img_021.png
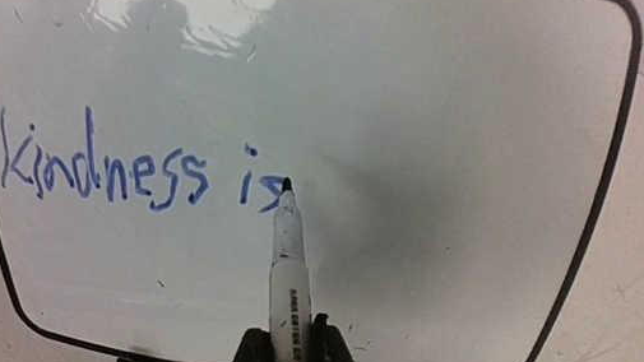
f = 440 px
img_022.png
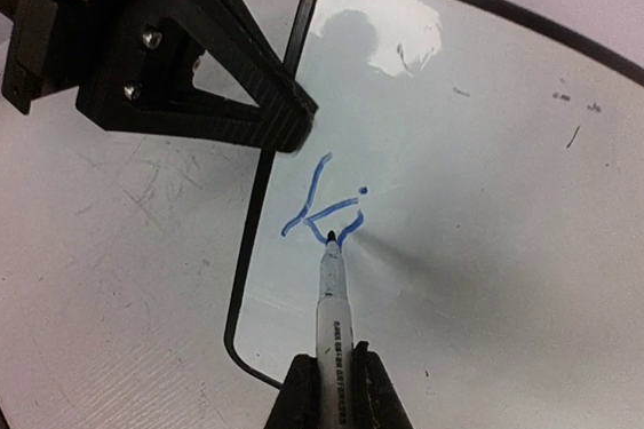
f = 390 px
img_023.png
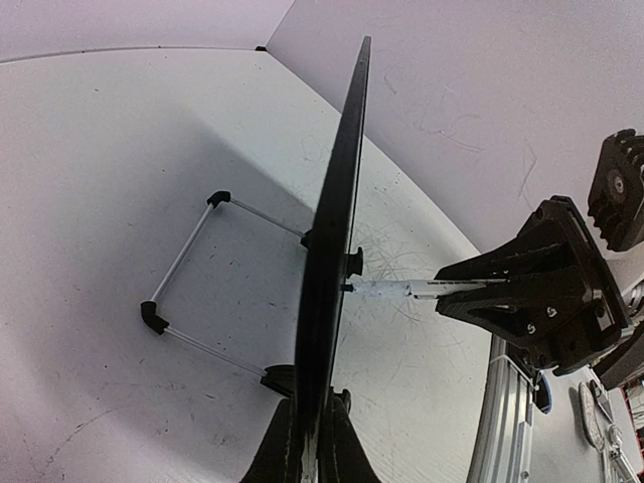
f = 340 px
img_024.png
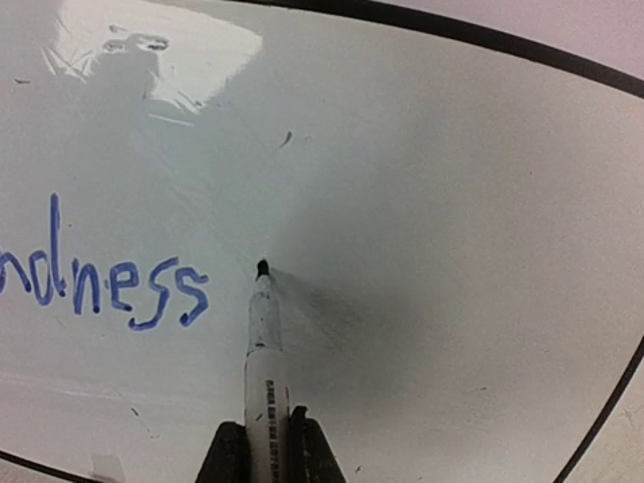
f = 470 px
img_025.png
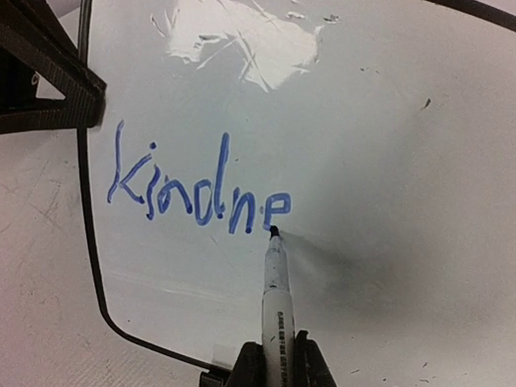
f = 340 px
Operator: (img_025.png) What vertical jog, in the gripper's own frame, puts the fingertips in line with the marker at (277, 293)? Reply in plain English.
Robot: Moving 1.2 centimeters up aligns it.
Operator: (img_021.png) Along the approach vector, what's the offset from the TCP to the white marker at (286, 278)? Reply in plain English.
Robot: Looks like 1.2 centimeters.
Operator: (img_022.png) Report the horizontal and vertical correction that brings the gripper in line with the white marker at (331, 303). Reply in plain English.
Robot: That's 0.3 centimeters left and 1.2 centimeters up.
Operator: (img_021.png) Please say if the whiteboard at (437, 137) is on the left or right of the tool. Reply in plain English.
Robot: That's right.
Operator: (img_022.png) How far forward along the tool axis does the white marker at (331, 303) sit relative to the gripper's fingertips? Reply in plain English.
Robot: 1.4 centimeters ahead.
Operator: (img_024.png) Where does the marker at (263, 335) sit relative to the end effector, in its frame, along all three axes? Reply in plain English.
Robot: 0.3 centimeters left, 1.2 centimeters up and 2.4 centimeters forward to reach the marker at (263, 335).
